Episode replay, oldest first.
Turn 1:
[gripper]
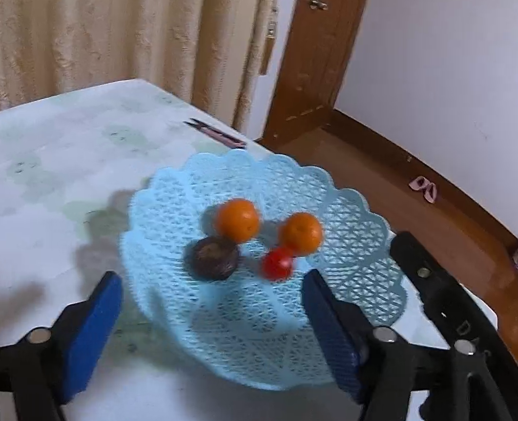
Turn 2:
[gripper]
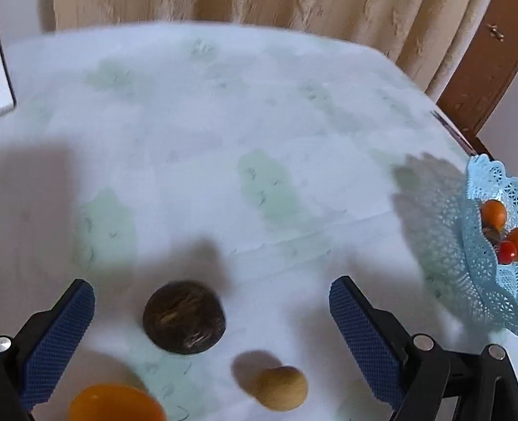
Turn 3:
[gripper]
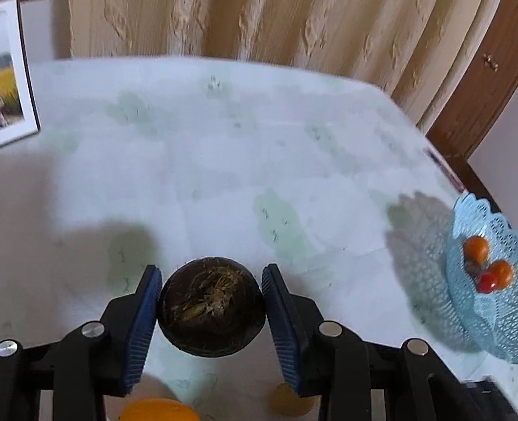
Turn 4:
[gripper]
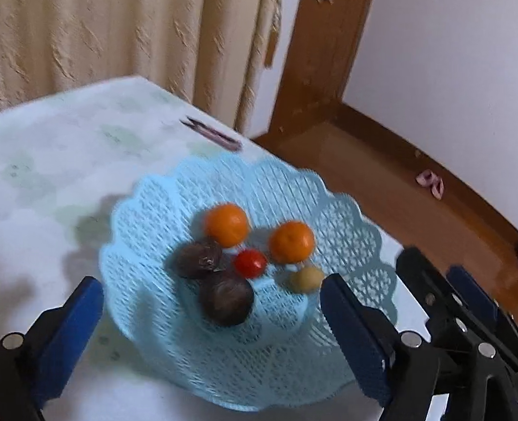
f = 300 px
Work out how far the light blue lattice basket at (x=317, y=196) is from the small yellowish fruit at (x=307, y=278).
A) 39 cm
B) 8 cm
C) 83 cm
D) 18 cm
B
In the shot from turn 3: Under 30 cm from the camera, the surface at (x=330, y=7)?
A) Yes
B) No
B
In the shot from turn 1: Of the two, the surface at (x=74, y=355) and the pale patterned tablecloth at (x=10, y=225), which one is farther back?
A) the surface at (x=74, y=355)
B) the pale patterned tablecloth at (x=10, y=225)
B
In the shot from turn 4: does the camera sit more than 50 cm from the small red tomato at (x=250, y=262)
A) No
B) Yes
A
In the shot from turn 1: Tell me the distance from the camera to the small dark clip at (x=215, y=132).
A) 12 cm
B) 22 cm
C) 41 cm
C
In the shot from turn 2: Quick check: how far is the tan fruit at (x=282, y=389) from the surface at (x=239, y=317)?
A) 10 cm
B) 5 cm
B
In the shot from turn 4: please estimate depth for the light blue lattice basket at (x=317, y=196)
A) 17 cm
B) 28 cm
B
